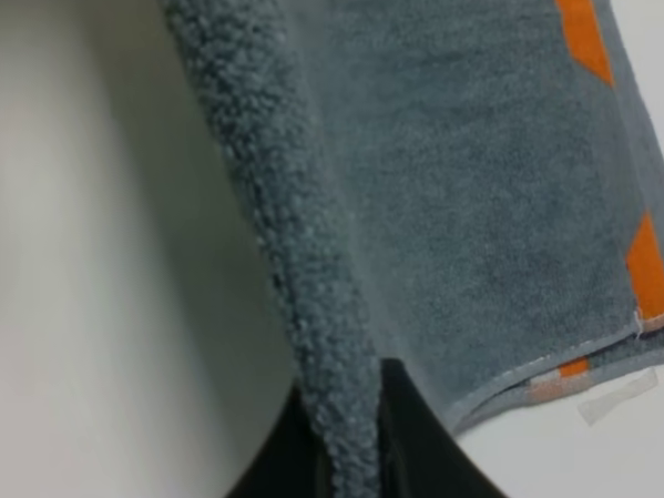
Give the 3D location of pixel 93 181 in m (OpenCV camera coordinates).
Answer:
(-0.091, -0.026, 0.260)

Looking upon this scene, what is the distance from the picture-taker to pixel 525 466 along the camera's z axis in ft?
0.942

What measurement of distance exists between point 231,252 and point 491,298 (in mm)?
108

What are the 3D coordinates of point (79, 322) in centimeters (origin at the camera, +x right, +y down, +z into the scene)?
(-9.5, 2.8, 25.5)

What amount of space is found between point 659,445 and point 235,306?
19.5 centimetres

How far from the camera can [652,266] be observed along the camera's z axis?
0.993 feet

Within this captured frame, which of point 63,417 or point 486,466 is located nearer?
point 63,417

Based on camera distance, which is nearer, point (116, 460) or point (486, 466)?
point (116, 460)

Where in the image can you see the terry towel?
(433,199)

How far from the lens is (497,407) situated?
0.282 meters

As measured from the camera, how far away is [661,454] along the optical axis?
301 mm

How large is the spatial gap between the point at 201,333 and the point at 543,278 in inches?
5.65

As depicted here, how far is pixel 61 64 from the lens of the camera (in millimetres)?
259

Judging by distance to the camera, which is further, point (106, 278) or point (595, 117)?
point (595, 117)

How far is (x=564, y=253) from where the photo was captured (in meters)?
0.291

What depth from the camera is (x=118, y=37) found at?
26.4 cm

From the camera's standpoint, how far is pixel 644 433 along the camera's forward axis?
11.83 inches

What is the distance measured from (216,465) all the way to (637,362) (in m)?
0.186
